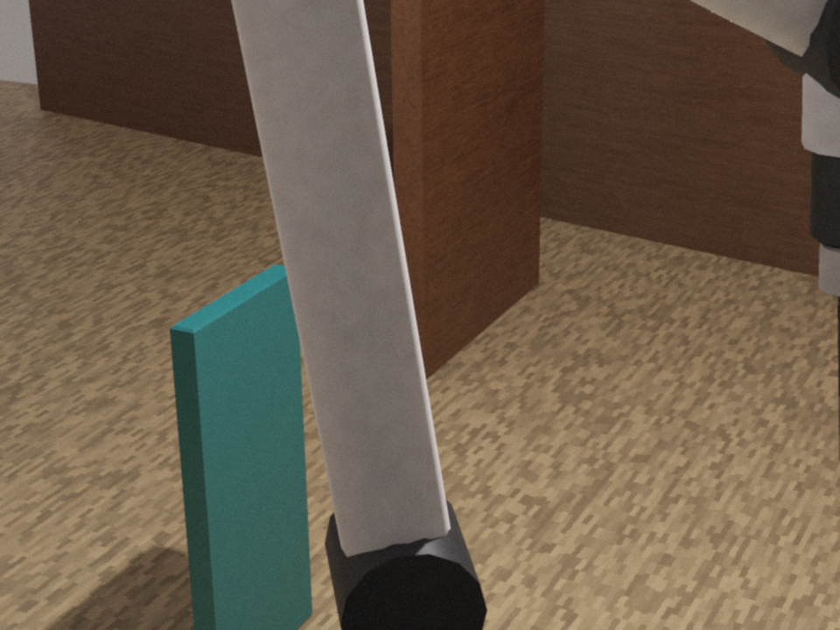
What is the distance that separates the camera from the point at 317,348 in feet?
2.731

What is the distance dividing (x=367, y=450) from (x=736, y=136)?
366.2cm

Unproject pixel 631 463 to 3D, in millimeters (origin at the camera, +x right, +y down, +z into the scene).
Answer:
(462, 324, 3286)

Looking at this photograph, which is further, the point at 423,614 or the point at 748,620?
the point at 748,620

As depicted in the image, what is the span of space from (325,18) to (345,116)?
2.04 inches

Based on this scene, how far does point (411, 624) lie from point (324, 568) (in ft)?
6.742

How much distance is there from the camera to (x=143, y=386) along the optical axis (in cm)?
368.4

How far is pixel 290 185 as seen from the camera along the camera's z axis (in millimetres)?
791

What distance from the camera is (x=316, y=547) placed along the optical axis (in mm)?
2976

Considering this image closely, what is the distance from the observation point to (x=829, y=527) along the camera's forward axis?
3.024m

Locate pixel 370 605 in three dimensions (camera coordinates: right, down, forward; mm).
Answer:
(-29, 169, 871)

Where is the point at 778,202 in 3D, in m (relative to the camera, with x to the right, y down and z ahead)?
(1.031, -0.324, 4.323)

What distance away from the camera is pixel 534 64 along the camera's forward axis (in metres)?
3.992

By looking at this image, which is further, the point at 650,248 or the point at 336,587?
the point at 650,248

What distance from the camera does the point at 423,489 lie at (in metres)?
0.870

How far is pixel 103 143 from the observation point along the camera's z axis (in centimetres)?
571.9

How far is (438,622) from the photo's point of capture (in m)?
0.882

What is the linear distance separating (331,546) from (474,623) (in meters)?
0.107

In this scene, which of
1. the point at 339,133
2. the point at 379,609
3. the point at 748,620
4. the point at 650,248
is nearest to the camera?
the point at 339,133

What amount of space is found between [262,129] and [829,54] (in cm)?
30.3

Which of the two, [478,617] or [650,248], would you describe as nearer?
[478,617]

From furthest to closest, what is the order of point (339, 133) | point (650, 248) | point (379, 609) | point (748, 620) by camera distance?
1. point (650, 248)
2. point (748, 620)
3. point (379, 609)
4. point (339, 133)

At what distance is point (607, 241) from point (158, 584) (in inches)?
86.57
